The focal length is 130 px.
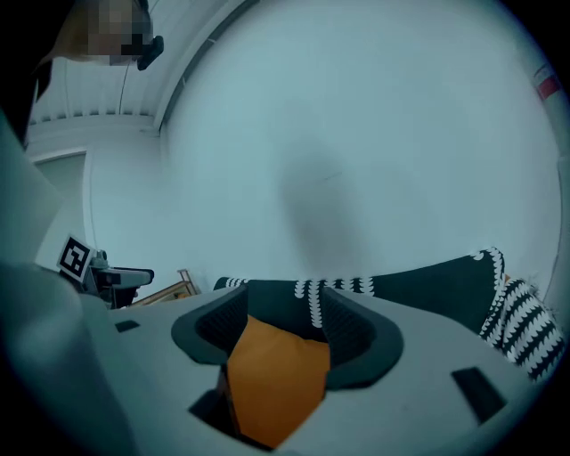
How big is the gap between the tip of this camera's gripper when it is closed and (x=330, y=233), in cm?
37.6

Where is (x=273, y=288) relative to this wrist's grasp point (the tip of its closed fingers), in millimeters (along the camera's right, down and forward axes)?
(-52, 240, 488)

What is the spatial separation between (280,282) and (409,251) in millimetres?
517

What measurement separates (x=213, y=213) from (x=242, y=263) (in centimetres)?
38.2

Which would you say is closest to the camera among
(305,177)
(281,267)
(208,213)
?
(305,177)

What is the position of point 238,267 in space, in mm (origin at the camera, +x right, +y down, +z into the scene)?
(-298, 261, 785)

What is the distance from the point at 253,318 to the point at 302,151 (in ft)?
2.19

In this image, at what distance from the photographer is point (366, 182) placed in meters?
0.35

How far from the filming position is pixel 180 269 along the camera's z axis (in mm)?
1225

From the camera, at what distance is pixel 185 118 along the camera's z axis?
87.0 centimetres

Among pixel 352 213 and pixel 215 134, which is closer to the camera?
pixel 352 213

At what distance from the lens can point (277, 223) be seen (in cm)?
55.8

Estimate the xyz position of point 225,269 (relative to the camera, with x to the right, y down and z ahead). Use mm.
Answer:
(-421, 306, 865)

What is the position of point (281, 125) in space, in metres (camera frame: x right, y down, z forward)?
(-0.018, -0.385, 0.448)

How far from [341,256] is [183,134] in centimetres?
157.2

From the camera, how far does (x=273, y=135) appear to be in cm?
47.5

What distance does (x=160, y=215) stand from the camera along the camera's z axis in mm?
1201

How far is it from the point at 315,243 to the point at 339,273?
0.466 ft

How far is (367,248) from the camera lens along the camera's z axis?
0.39 m

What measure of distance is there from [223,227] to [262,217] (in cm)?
33.9

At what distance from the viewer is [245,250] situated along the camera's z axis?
2.345 ft

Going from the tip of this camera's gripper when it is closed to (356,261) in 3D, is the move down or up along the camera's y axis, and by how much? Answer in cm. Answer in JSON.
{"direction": "down", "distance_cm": 6.8}

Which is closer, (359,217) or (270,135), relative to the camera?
(359,217)

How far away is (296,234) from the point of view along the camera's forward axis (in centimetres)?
52.2

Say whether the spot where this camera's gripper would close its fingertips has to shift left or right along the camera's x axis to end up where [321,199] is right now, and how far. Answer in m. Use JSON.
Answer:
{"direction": "right", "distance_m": 0.125}

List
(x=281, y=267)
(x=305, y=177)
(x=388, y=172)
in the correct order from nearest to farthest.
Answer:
(x=388, y=172) → (x=305, y=177) → (x=281, y=267)
